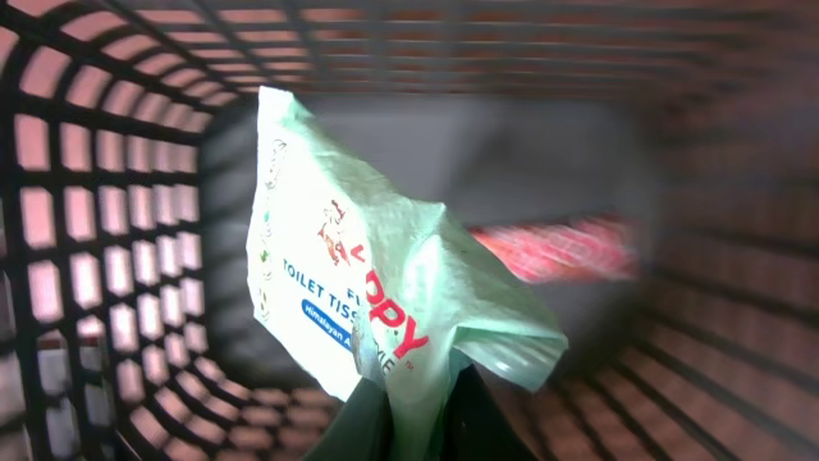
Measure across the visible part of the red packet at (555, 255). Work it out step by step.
True size ≈ 4.4 cm
Edges: (553, 224), (557, 279)
Apparent size = √((557 − 553)² + (279 − 224)²) = 55 px
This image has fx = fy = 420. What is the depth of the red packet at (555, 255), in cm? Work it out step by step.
Distance from the camera = focal length × true size / apparent size = 420 × 4.4 / 55 = 33.6 cm
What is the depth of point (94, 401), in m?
0.21
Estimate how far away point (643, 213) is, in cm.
33.3
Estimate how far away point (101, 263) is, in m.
0.21
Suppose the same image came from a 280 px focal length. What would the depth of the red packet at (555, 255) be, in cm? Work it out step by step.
Distance from the camera = focal length × true size / apparent size = 280 × 4.4 / 55 = 22.4 cm
